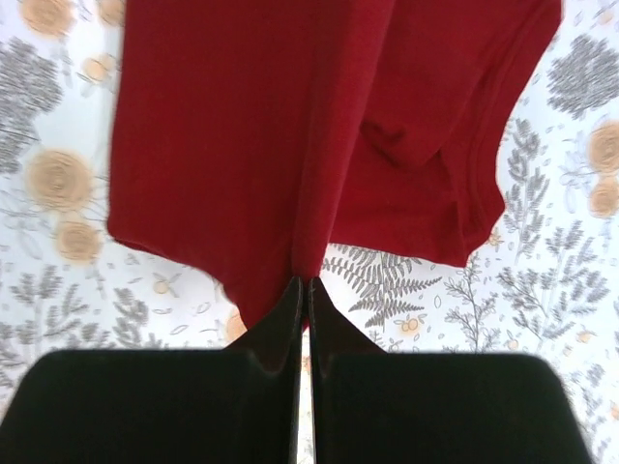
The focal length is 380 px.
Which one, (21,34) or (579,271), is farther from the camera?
(579,271)

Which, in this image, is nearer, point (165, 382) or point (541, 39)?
point (165, 382)

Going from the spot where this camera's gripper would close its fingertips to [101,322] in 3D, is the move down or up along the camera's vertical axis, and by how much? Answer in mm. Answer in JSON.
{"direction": "down", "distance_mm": 43}

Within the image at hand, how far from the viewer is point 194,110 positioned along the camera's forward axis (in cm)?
23.4

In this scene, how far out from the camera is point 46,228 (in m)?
0.26

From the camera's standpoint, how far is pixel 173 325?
28.0cm

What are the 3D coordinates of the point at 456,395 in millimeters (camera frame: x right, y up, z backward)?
(12, -13, -31)

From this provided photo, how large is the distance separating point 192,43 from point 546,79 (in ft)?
0.83

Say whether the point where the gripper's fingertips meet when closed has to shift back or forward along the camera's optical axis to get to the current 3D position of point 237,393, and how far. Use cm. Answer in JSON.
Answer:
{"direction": "back", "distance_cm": 11.5}

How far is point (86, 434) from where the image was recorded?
30 mm

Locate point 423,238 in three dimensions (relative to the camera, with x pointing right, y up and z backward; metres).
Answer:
(0.084, -0.001, -0.283)

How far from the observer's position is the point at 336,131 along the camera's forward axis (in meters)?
0.15

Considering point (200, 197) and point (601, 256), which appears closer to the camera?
point (200, 197)

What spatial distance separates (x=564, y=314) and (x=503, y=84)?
199 mm

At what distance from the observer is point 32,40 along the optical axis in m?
0.24

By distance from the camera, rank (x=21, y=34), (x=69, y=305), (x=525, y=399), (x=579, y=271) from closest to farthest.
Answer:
(x=525, y=399) → (x=21, y=34) → (x=69, y=305) → (x=579, y=271)

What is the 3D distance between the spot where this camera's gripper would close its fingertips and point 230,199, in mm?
107

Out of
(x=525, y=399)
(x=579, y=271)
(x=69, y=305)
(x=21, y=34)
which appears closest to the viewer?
(x=525, y=399)

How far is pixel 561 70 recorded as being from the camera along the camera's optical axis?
28.2 centimetres

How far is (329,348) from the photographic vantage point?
80mm

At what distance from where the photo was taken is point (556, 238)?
307 millimetres

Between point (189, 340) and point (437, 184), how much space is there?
216mm

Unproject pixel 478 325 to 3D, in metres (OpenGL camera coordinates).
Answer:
(0.139, -0.073, -0.312)

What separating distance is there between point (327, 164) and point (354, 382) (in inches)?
5.17

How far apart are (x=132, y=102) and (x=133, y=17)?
50 millimetres

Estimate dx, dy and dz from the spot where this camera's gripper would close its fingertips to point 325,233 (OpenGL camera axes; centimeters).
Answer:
(0.8, 2.0, -1.1)

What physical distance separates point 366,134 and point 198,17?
0.12m
